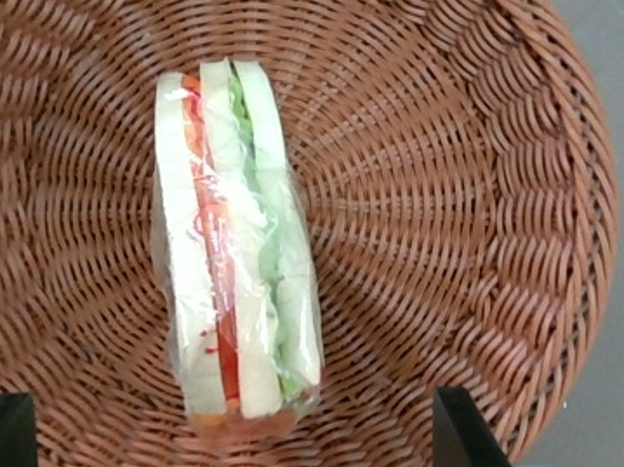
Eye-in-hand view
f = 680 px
- L/R of the basket near [449, 37] w.r.t. gripper: right
- Image-frame vertical shift to point the fingers at the basket near [449, 37]: up
- measured depth of the basket near [449, 37]: 0.30 meters
- forward end effector travel left to the sandwich near [237, 256]: 0.07 meters
